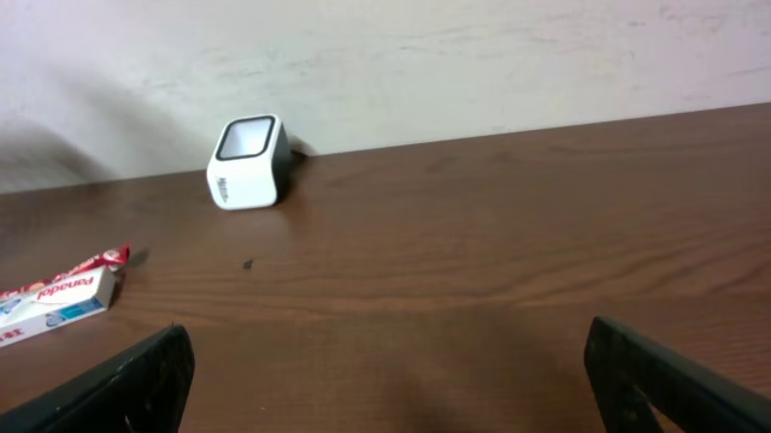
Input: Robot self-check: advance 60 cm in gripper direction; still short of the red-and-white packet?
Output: No.
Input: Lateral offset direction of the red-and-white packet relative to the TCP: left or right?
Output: The answer is left.
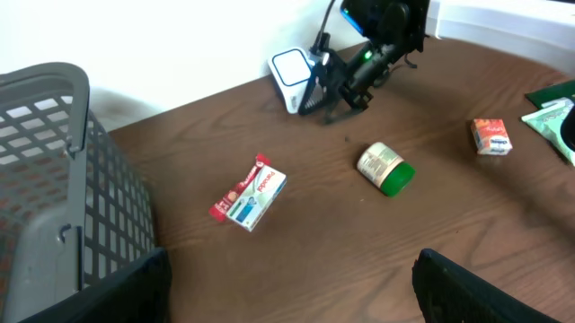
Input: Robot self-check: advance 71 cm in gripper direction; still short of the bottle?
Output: No.
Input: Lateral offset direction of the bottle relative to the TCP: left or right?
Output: The answer is right.
